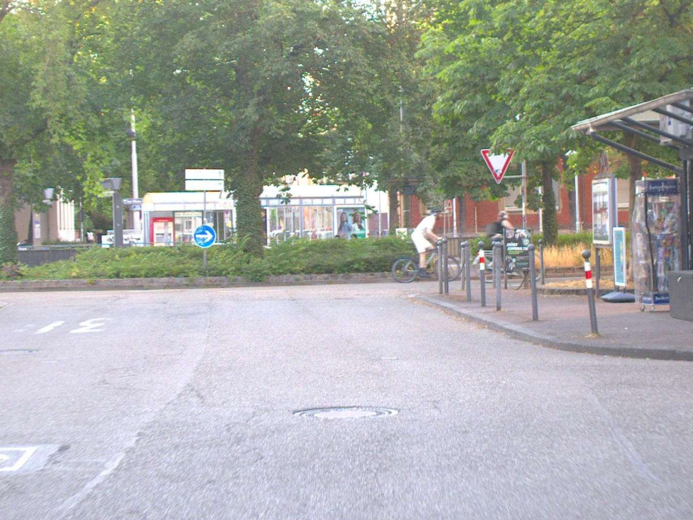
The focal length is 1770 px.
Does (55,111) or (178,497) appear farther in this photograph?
(55,111)

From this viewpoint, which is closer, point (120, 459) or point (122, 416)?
point (120, 459)

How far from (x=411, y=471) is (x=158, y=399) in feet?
15.9

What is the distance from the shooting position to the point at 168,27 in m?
48.4

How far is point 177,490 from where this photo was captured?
9.91 metres

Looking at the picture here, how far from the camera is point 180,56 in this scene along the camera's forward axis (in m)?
47.8

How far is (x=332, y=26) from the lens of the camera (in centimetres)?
4324

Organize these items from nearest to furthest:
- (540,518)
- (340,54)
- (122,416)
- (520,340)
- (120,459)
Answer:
1. (540,518)
2. (120,459)
3. (122,416)
4. (520,340)
5. (340,54)

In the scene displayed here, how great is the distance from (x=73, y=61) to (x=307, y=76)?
6.10m

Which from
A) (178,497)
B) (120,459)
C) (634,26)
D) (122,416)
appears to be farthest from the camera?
(634,26)

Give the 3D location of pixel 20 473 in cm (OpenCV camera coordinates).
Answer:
(-202, 131, 1092)

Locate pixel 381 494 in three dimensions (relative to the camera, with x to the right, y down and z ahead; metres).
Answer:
(0.19, 1.28, 9.69)

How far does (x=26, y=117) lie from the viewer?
46.9 m

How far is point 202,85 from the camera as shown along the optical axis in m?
50.4

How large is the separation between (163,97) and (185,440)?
37004 millimetres

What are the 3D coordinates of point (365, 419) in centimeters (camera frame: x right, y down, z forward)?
(14, 119, 1324)

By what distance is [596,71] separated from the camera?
30.4 metres

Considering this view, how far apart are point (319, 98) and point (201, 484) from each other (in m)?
36.1

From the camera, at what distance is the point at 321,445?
11624mm

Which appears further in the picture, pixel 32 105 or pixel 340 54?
pixel 32 105

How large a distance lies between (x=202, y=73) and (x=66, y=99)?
558 cm

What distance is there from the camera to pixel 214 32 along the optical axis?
45187mm

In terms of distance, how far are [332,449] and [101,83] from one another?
35.0 metres
